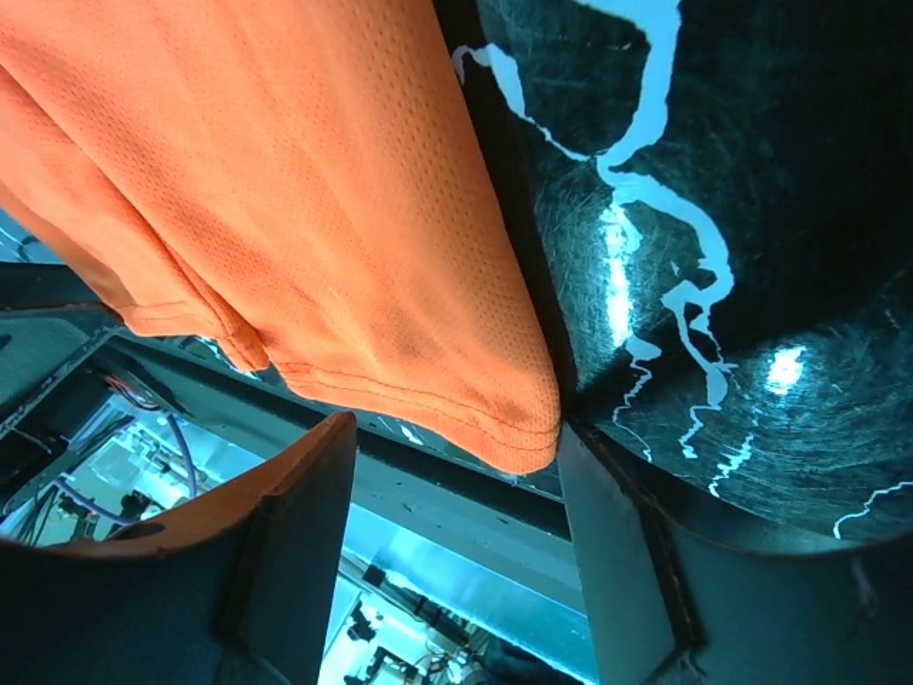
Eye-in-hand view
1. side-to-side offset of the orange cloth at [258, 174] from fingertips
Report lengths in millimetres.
Best guess: 40 mm left.
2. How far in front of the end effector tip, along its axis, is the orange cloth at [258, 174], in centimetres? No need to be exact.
About 2 cm, forward only.
